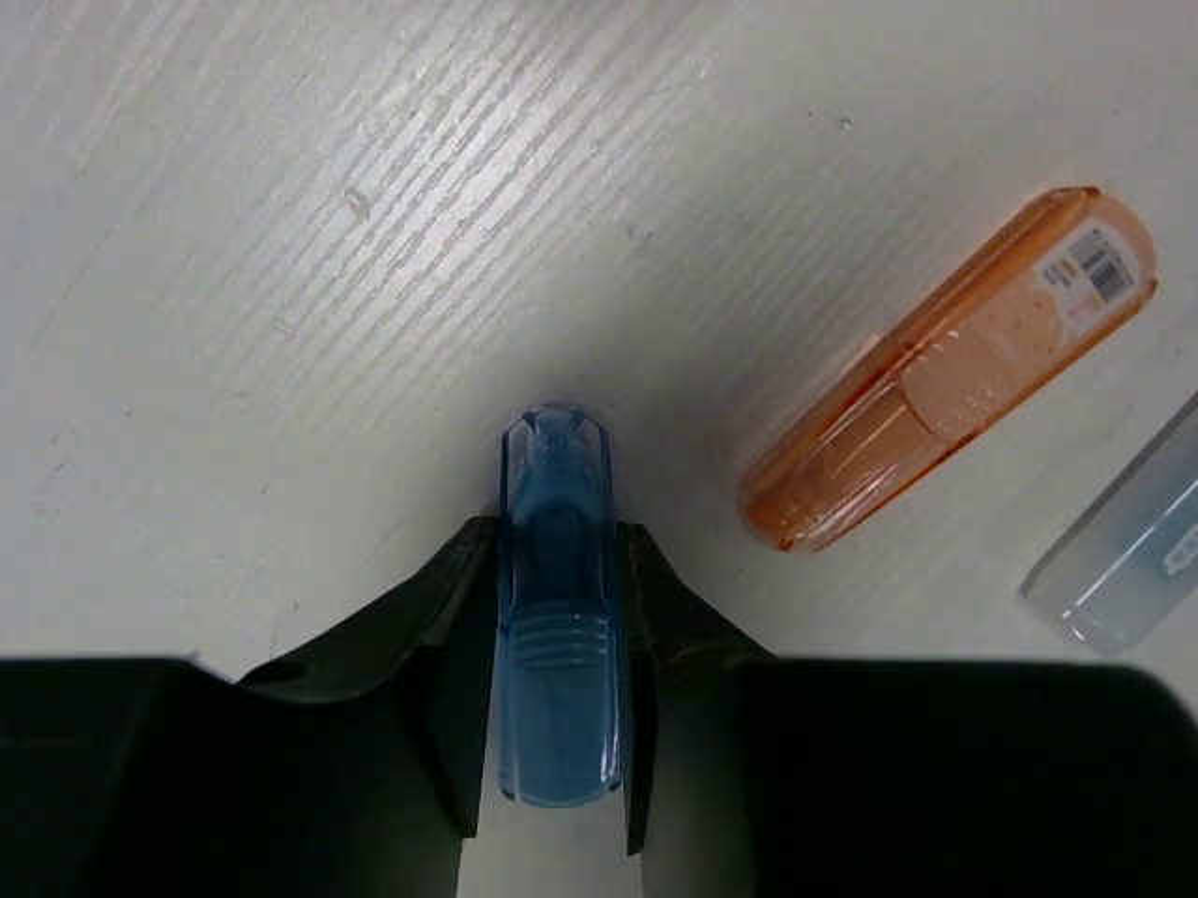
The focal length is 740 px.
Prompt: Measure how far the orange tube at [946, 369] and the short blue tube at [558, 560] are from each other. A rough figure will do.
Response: 0.08 metres.

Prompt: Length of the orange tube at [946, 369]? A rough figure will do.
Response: 0.09 metres.

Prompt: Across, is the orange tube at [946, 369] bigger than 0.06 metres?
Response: No.

